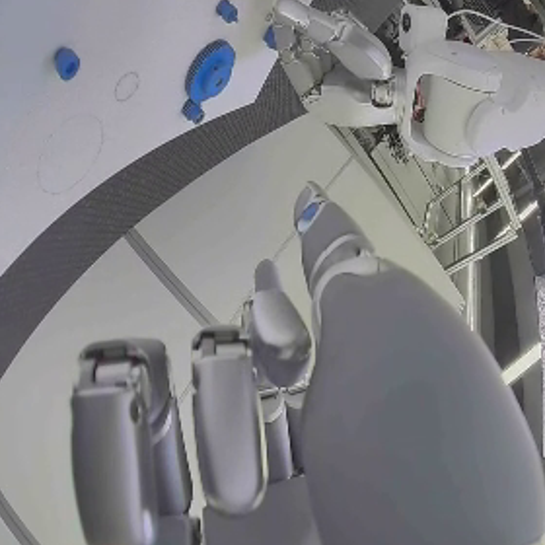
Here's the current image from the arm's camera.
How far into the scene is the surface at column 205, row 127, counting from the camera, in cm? Approximately 37.0 centimeters
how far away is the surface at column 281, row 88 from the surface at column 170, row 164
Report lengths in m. Approximately 0.250 meters
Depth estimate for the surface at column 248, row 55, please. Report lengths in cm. Approximately 30.4 centimeters
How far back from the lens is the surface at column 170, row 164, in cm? Approximately 36.2 centimeters
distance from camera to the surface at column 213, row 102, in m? Approximately 0.330 meters
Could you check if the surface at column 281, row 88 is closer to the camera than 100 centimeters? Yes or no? Yes
